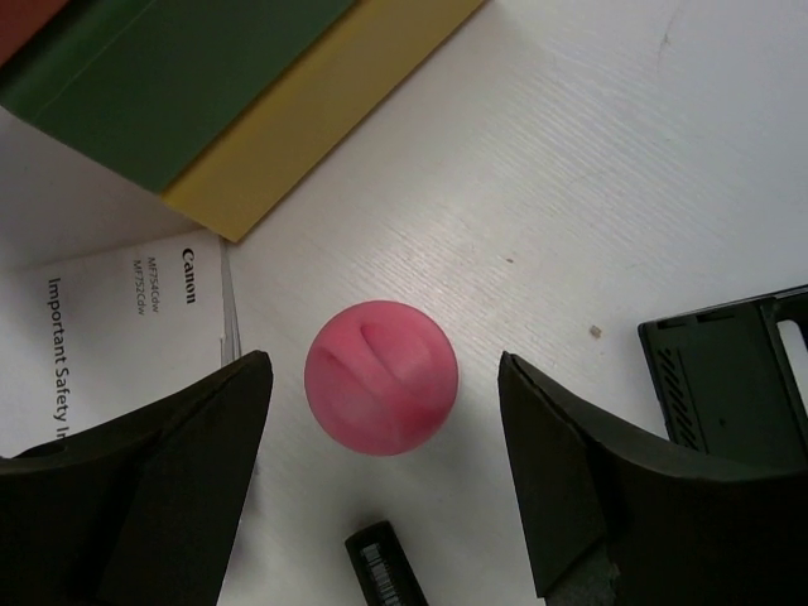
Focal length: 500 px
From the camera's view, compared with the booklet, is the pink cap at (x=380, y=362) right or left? right
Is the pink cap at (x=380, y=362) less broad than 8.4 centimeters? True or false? true
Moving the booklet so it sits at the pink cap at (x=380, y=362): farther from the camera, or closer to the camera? closer
